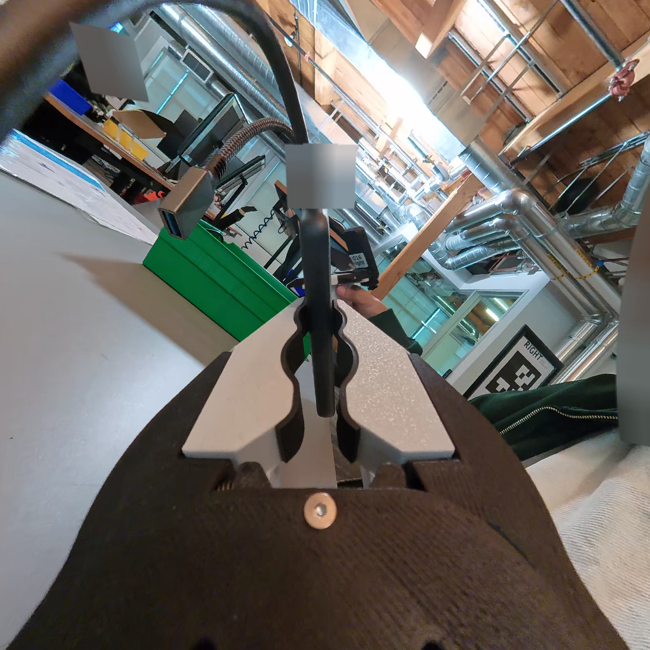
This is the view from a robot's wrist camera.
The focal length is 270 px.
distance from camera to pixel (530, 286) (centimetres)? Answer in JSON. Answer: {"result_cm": 299.5}
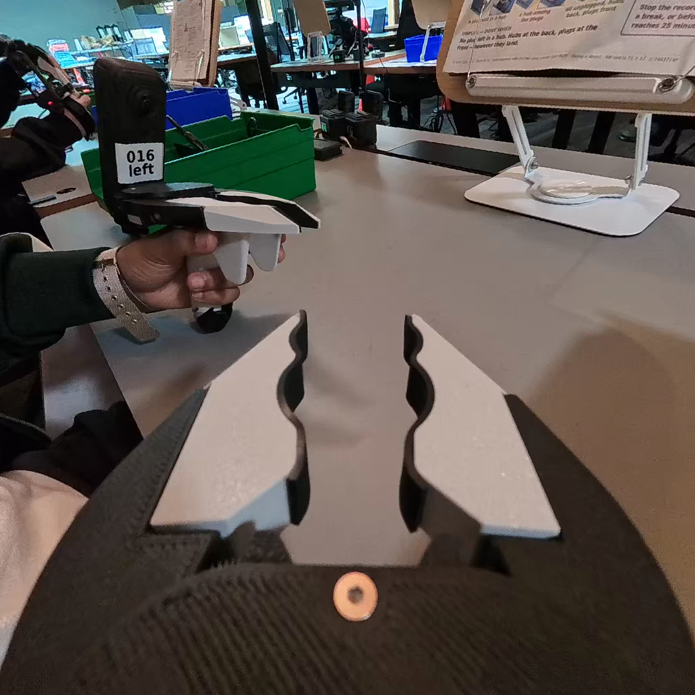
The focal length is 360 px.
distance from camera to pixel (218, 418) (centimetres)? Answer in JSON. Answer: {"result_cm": 8.5}
